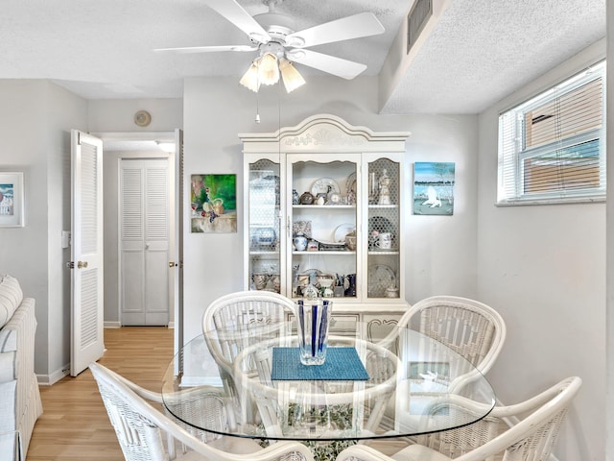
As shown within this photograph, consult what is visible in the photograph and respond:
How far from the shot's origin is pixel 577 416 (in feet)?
6.79

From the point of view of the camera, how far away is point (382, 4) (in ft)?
7.38

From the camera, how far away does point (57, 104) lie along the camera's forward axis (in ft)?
11.9

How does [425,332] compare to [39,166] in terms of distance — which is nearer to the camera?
[425,332]

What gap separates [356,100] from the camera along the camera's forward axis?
345 cm

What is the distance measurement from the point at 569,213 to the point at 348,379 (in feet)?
4.77

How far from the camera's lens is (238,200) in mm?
3488

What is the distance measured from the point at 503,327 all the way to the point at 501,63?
142 centimetres

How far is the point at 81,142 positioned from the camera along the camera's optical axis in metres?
3.70

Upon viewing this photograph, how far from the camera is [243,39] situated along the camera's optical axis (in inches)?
106

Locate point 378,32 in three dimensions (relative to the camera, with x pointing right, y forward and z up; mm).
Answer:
(318, 1857, 882)

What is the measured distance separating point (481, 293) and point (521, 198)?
945 mm

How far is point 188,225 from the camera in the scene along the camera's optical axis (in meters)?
3.49

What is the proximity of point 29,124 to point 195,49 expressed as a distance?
229 centimetres

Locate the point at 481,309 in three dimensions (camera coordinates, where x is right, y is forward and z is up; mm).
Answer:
(950, 2275, -432)

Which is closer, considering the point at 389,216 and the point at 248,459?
the point at 248,459

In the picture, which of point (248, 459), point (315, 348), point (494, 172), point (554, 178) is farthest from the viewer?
point (494, 172)

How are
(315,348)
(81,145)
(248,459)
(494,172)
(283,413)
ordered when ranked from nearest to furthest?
(248,459) → (283,413) → (315,348) → (494,172) → (81,145)

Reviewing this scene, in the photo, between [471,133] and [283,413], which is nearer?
[283,413]

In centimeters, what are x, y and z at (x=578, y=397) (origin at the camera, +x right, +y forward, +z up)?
(135, 207, -83)

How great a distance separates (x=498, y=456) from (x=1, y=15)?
12.1 ft

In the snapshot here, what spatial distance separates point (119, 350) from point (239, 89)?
294cm

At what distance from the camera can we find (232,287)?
11.4ft
